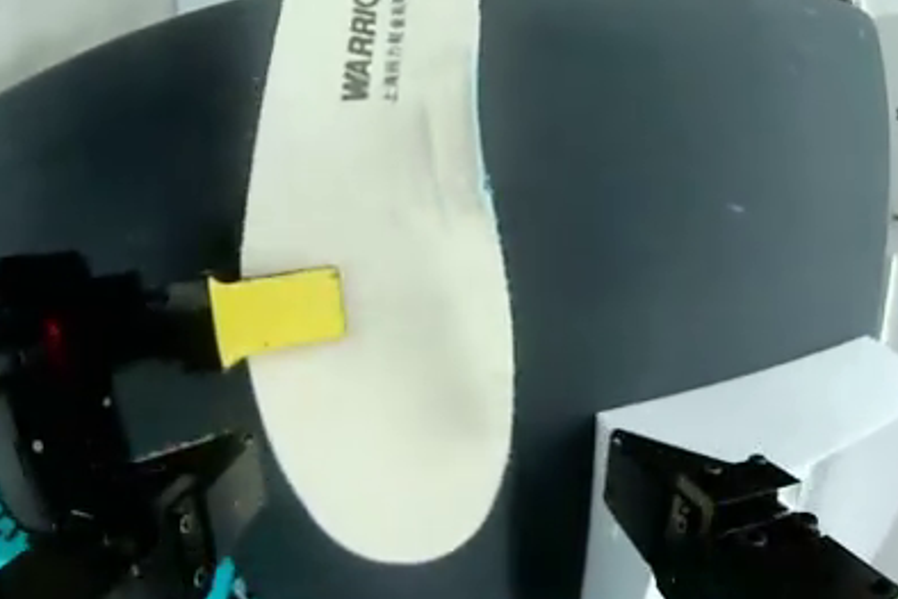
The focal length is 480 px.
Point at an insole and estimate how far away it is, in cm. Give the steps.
Position in the image: (384, 238)
Opposite edges: (242, 240), (496, 217)
Span in the image = sqrt((496 - 242)^2 + (240 - 217)^2) = 255 px
Physical span ≈ 7.9 cm
Depth = focal length * physical span / span in the image = 480 * 7.9 / 255 = 14.9 cm
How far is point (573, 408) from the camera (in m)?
0.39
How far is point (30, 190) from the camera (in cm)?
31.6
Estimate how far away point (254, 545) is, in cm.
41.5
